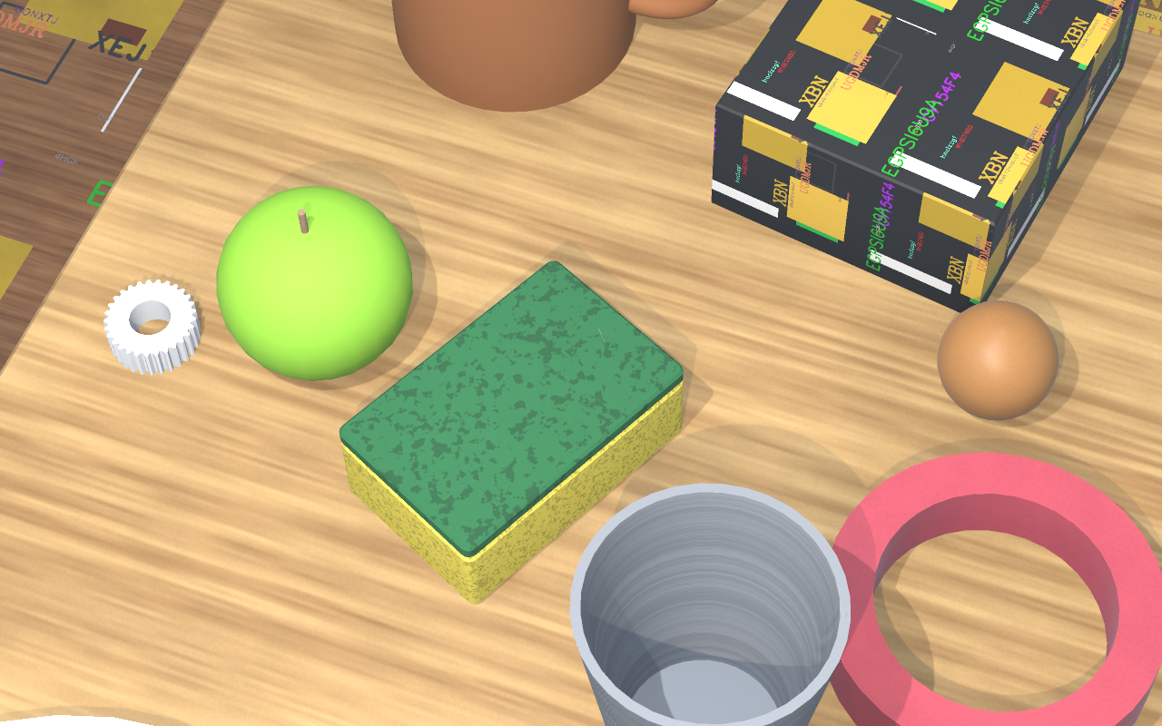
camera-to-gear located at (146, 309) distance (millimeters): 855
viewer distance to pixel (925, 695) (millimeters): 753
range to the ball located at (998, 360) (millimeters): 803
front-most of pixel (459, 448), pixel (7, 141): pixel (459, 448)
